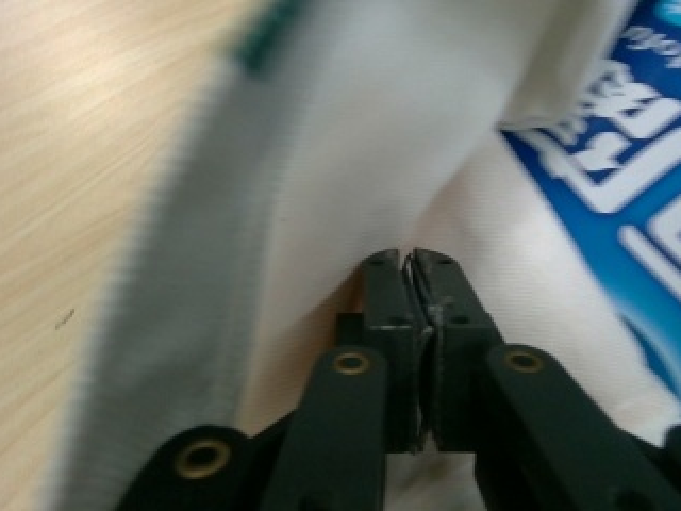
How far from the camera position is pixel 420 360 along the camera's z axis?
7.9cm

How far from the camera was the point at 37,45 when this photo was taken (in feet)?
0.801

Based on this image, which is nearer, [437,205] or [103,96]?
[437,205]

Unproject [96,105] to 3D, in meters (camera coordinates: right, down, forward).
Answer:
(-0.116, -0.072, 0.227)

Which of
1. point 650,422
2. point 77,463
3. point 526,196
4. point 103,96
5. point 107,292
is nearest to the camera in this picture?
point 650,422

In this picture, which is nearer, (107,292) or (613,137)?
(613,137)

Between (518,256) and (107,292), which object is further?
(107,292)

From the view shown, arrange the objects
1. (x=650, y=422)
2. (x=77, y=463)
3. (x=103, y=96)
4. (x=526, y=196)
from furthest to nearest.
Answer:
(x=103, y=96) → (x=77, y=463) → (x=526, y=196) → (x=650, y=422)

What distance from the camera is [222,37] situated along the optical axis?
24.0 cm

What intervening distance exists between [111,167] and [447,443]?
19.5 cm

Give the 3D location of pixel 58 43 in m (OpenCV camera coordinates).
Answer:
(-0.144, -0.108, 0.244)

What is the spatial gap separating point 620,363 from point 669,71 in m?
0.080

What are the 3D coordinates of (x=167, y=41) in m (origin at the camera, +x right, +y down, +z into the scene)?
(-0.088, -0.109, 0.241)

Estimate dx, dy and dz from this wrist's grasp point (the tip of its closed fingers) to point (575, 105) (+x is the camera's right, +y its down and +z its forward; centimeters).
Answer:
(4.4, -4.7, 0.3)

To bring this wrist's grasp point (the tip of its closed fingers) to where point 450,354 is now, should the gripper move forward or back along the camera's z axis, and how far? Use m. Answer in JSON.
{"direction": "back", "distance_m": 0.037}

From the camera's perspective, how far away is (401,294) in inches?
3.45

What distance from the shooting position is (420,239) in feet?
0.374

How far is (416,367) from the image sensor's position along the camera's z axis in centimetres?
7.8

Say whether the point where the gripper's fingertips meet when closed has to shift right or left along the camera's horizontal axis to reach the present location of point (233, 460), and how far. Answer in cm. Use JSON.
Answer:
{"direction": "left", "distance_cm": 3.0}

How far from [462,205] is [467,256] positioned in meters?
0.012

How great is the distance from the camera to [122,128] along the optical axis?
220mm

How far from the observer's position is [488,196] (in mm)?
102

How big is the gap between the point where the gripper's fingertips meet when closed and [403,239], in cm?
1.2

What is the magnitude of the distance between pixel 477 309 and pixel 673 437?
0.110 feet

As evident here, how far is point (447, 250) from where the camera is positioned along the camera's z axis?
10.8 cm

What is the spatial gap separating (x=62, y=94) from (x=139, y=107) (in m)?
0.040
